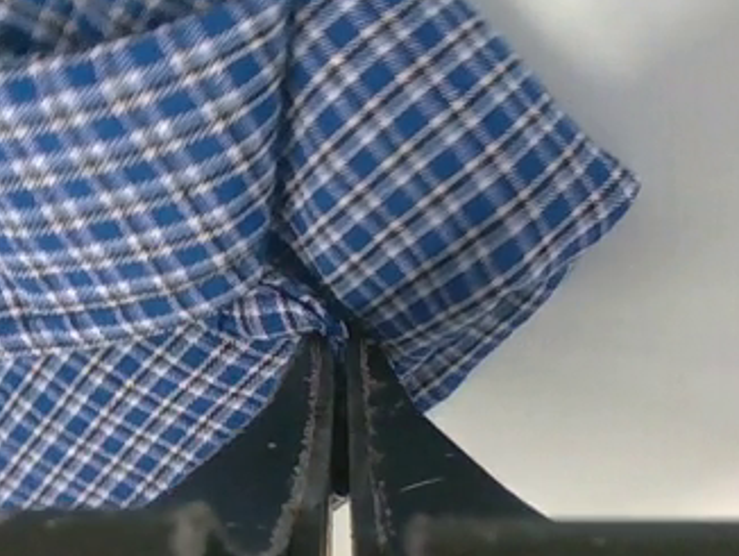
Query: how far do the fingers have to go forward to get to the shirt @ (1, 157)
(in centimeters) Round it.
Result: 2
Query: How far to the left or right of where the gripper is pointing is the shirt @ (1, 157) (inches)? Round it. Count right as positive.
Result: -2
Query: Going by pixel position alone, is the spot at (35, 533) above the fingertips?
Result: no
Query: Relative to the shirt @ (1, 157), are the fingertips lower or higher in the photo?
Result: lower
